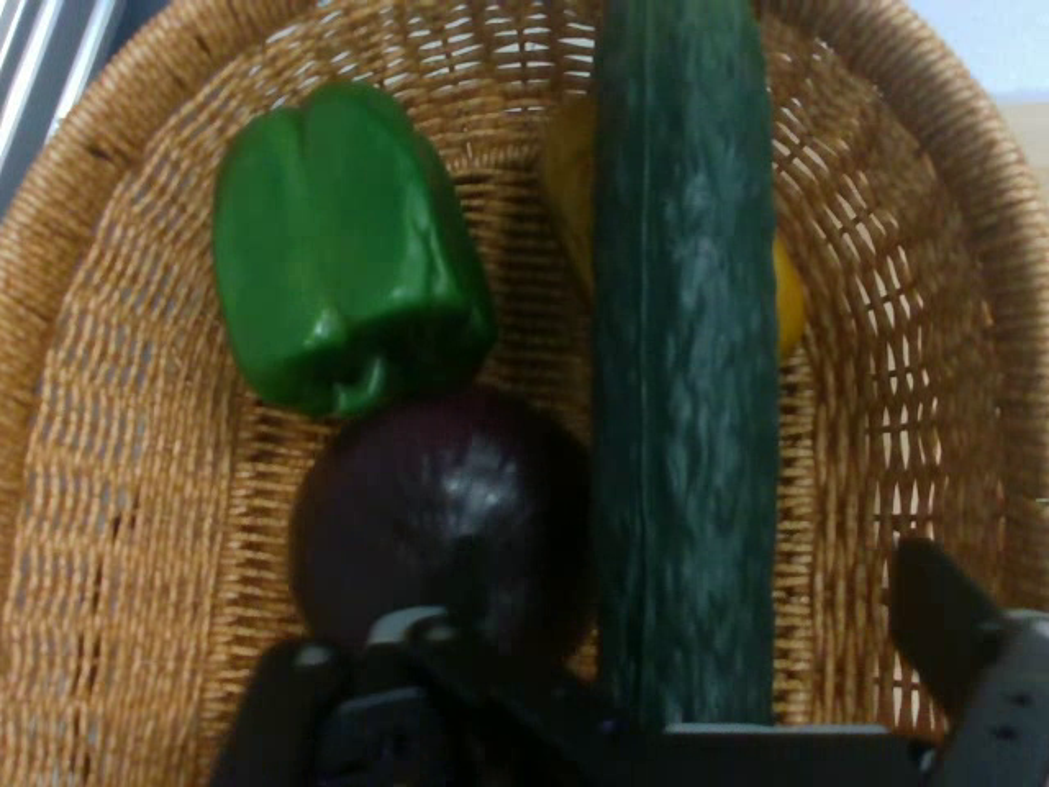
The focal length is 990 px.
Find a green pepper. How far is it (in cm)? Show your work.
Position in the image: (354, 295)
Edge pixels: (218, 286), (462, 215)
Apparent size = √((462 − 218)² + (286 − 215)²) = 254 px
True size ≈ 6.7 cm
Depth = focal length × true size ÷ apparent size = 990 × 6.7 ÷ 254 = 26.1 cm
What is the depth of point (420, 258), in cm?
24.5
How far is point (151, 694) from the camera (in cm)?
28.9
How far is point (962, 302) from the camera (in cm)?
23.3
